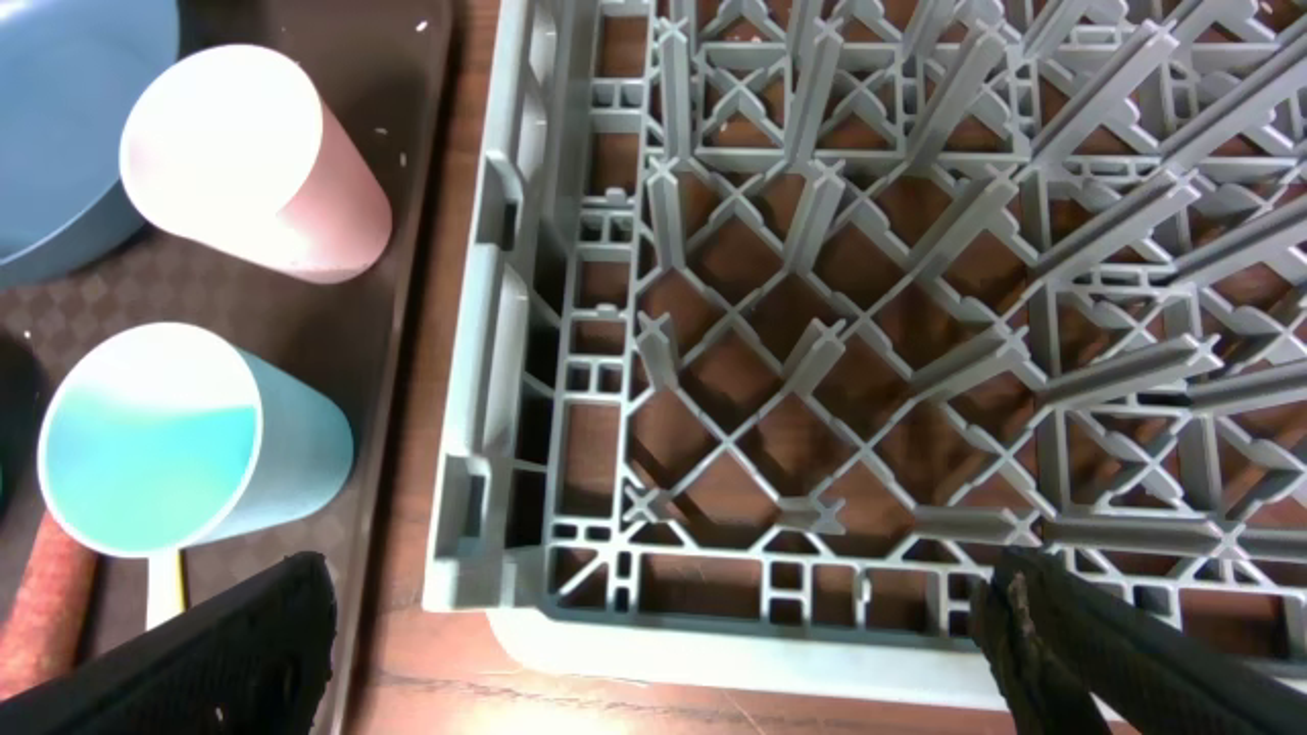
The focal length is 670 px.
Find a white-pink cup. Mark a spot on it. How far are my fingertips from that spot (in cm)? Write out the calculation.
Where the fingertips would meet: at (645, 607), depth ≈ 9.5 cm
White-pink cup: at (248, 176), depth ≈ 25.8 cm
Ahead = object depth − fingertip depth = 25.8 − 9.5 = 16.3 cm
Right of the fingertips ≈ -15.7 cm
Down from the fingertips ≈ -10.9 cm
Straight-line distance = √(ahead² + right² + down²) = √(16.3² + (-15.7)² + (-10.9)²) = 25.1 cm
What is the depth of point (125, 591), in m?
0.289
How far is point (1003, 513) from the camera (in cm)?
24.6
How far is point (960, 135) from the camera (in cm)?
29.9
